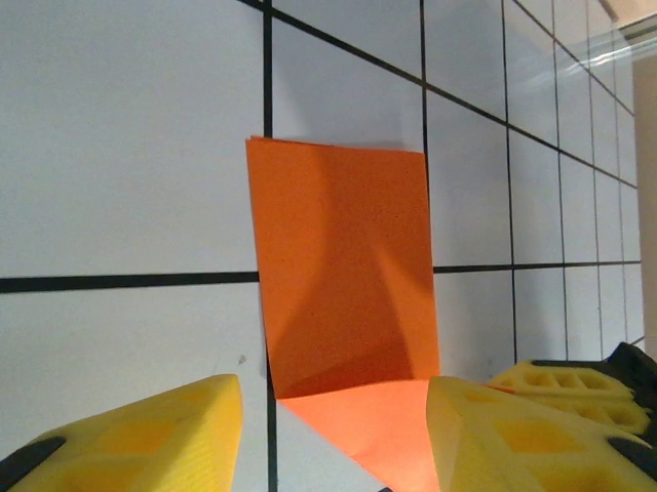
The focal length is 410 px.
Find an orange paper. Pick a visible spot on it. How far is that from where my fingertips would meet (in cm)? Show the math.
Where the fingertips would meet: pixel (332, 396), depth ≈ 9.4 cm
Orange paper: pixel (341, 214), depth ≈ 17.1 cm
Ahead = object depth - fingertip depth = 17.1 - 9.4 = 7.7 cm
Right of the fingertips ≈ 0.5 cm
Down from the fingertips ≈ -4.8 cm
Straight-line distance = sqrt(ahead^2 + right^2 + down^2) = sqrt(7.7^2 + 0.5^2 + (-4.8)^2) = 9.1 cm
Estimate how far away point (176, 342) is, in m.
0.124
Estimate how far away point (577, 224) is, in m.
0.375
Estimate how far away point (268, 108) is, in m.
0.150
